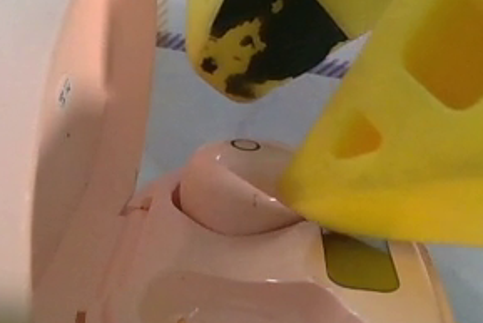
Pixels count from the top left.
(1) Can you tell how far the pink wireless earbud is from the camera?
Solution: 8.2 cm, roughly.
